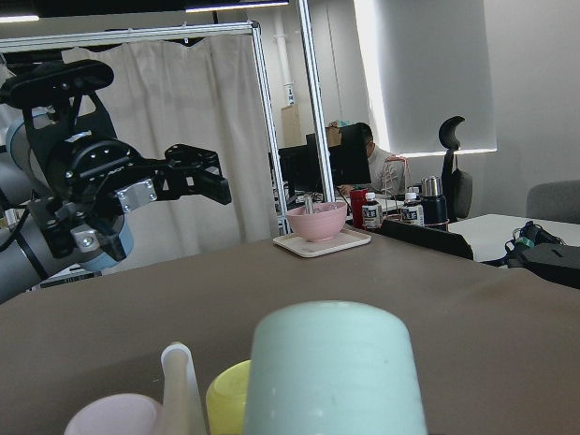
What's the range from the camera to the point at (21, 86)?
Maybe 31.9cm.
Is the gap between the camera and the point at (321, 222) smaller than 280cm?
Yes.
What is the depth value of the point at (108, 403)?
Looks like 26.0cm.
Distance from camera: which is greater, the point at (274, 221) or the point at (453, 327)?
Looks like the point at (274, 221).
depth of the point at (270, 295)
About 92.6cm.
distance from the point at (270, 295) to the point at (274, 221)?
Close to 121.3cm.
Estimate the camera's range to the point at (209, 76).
I'd say 200.4cm.
